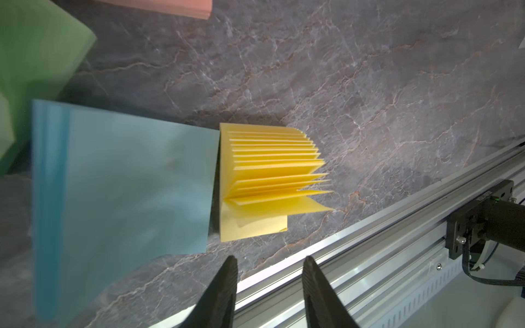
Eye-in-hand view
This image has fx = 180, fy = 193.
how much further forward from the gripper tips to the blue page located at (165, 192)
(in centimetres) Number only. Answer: 2.0
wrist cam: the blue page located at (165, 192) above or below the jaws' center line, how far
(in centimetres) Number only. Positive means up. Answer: +2.9
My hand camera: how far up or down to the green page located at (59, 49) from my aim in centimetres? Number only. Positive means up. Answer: +9.3
